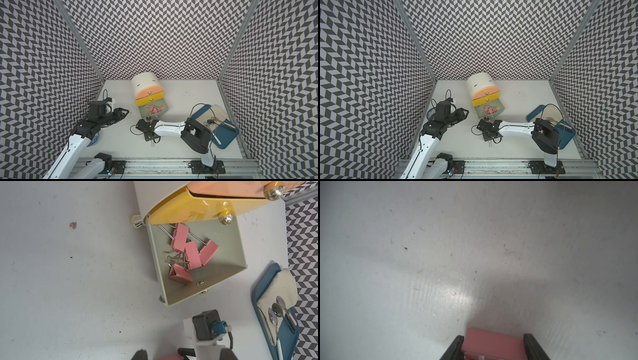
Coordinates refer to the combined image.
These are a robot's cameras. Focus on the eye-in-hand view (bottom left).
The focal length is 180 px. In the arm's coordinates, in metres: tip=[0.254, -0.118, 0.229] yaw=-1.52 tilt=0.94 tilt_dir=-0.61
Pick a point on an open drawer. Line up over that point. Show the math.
Open drawer: pixel (222, 248)
Where the gripper would land: (175, 353)
Error right in the image ≈ 0.252 m
Error up in the image ≈ 0.123 m
Image right, in the arm's axes = (cos(yaw), sin(yaw)) = (cos(-1.52), sin(-1.52)) = (0.051, -0.999)
Image up, in the arm's axes = (-sin(yaw), cos(yaw)) = (0.999, 0.051)
Move = error right × image right + error up × image up = 0.252 × (0.051, -0.999) + 0.123 × (0.999, 0.051) = (0.136, -0.245) m
Target = tip + move = (0.254, -0.118) + (0.136, -0.245) = (0.390, -0.363) m
Distance to move = √(0.136² + (-0.245)²) = 0.280 m
Lined up before the move (within 0.02 m)? 0.280 ≥ 0.02, so no
